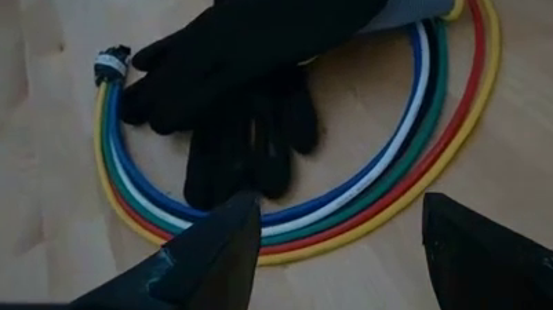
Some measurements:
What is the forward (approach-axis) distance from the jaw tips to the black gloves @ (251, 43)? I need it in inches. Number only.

6.7

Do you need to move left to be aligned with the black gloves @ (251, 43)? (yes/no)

yes

